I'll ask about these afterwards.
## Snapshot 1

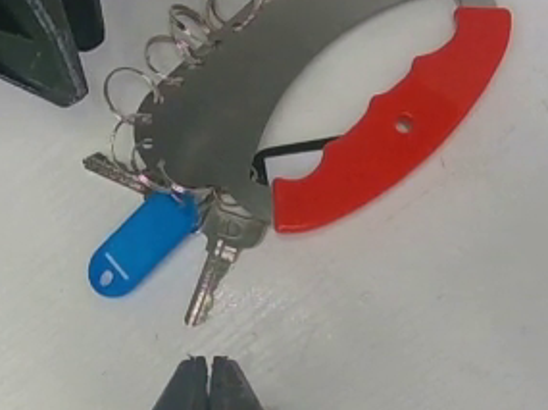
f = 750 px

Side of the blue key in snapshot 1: left.
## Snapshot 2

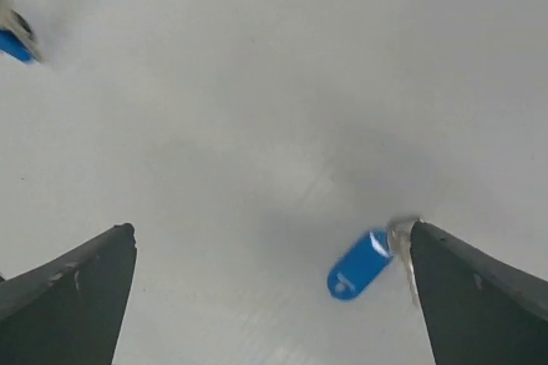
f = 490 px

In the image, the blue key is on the right.
